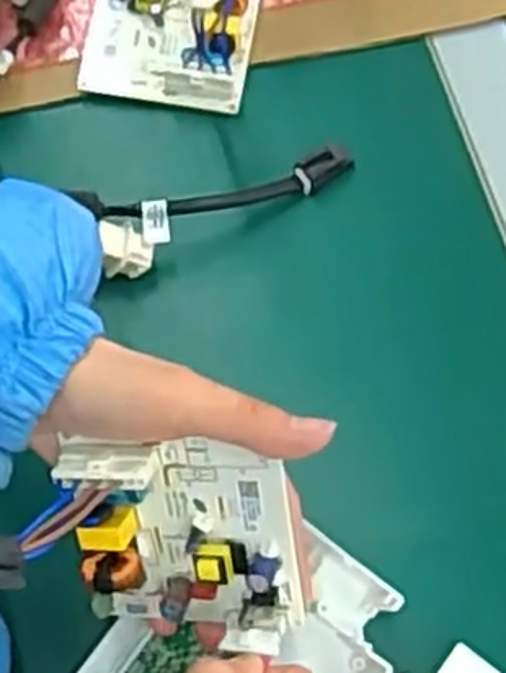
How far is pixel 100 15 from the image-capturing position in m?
0.586

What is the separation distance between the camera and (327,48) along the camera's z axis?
0.587m

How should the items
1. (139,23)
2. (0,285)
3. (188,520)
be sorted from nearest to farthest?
1. (0,285)
2. (188,520)
3. (139,23)

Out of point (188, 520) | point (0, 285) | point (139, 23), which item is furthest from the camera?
point (139, 23)

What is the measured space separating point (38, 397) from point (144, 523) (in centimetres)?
7.0

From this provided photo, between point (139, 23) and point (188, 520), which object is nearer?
point (188, 520)

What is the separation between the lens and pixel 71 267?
0.383 meters

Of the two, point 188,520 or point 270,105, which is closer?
point 188,520

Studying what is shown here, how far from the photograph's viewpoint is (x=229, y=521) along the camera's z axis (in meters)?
0.389

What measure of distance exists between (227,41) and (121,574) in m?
0.301

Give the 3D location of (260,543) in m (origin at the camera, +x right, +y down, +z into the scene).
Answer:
(0.003, 0.076, 0.389)

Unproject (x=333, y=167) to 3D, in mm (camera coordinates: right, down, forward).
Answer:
(40, -83, 555)

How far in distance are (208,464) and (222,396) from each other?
0.109ft

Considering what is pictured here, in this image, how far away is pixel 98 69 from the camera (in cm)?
58.2

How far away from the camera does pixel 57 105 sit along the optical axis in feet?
1.917

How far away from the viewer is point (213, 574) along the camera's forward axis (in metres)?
0.386

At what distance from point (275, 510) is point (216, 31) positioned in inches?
11.10

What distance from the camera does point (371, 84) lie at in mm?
584

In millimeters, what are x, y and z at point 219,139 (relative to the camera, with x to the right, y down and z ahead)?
(-18, -102, 586)

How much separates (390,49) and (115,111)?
14.7 centimetres

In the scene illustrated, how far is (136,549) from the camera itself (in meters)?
0.399

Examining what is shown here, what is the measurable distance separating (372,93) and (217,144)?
0.278ft
